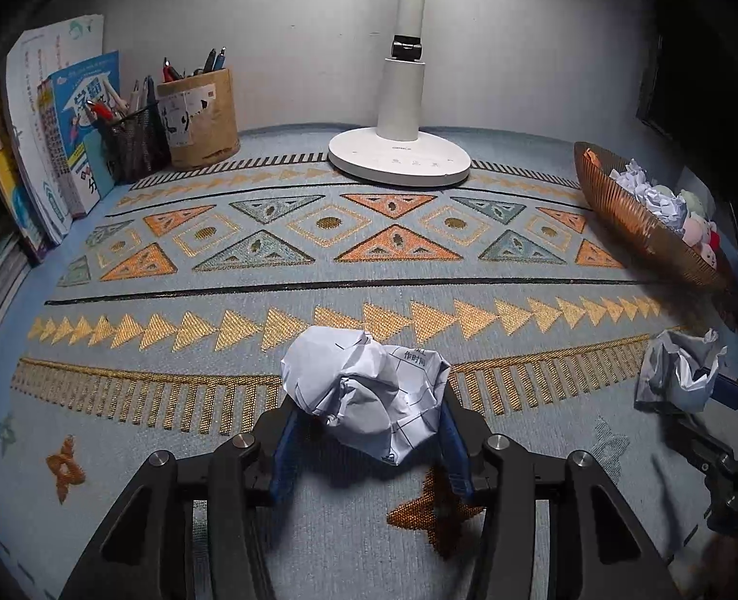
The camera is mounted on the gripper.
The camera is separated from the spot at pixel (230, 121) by 29 cm.
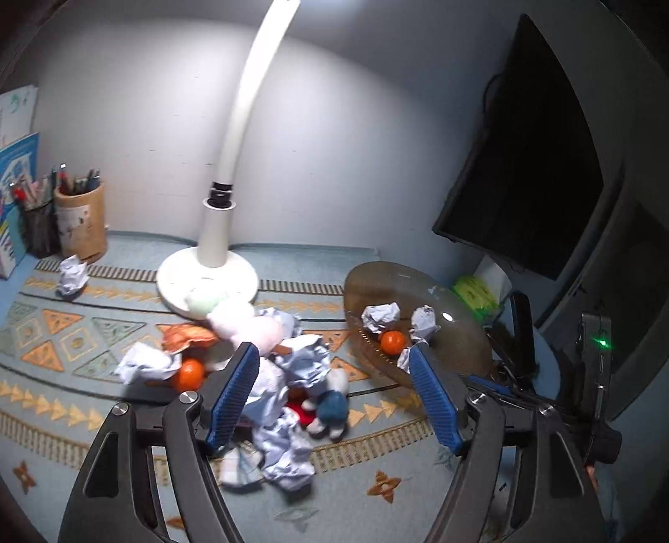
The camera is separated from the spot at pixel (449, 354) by 40 cm.
